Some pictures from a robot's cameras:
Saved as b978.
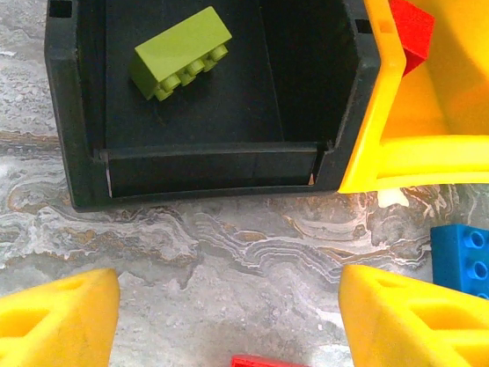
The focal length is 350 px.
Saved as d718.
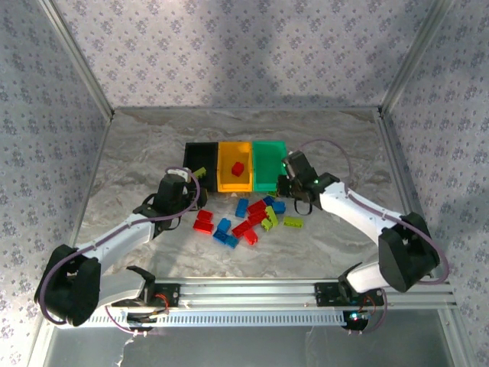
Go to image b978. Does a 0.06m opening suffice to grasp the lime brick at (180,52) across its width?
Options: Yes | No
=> Yes
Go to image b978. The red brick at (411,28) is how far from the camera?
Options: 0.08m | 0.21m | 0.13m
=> 0.21m
